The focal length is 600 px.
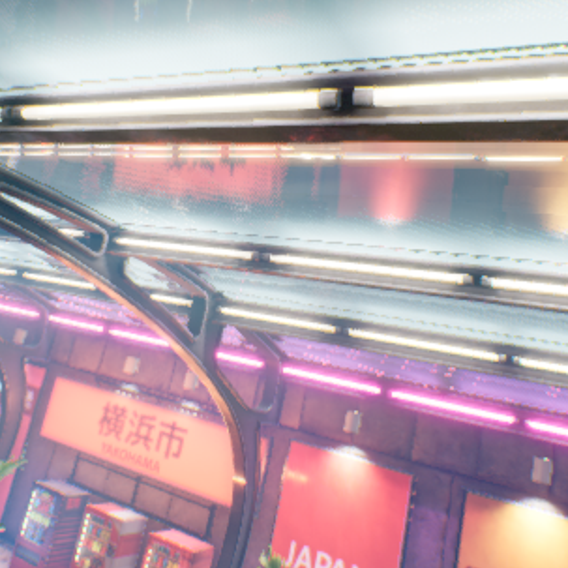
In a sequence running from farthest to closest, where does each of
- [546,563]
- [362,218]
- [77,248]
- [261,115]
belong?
[362,218]
[546,563]
[77,248]
[261,115]

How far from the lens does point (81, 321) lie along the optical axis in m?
15.7

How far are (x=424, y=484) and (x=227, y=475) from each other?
4188 mm

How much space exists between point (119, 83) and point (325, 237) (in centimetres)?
2073

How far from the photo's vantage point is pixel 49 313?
16.1 meters

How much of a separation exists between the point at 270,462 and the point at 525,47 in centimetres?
1070

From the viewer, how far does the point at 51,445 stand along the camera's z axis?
16.4 metres

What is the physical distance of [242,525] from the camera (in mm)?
12336

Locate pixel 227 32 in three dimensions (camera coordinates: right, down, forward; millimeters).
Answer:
(-1638, -7199, 16326)

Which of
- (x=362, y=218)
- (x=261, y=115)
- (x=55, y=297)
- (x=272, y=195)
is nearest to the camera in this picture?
(x=261, y=115)

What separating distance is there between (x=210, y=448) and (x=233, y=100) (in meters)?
12.1

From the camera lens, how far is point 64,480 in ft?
51.3

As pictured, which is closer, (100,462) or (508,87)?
(508,87)

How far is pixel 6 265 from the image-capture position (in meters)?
13.0

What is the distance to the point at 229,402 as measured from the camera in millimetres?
11170

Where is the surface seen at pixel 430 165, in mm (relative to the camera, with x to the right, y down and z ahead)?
(4911, -4143, 20738)

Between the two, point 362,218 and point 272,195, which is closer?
point 362,218

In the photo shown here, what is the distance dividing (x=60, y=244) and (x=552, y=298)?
17.7ft

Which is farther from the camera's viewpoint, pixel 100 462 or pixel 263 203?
pixel 263 203

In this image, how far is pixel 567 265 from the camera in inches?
1249

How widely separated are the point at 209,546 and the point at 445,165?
45.4ft

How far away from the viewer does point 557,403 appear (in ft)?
38.4

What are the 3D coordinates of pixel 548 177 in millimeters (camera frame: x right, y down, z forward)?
(14263, -6038, 33780)
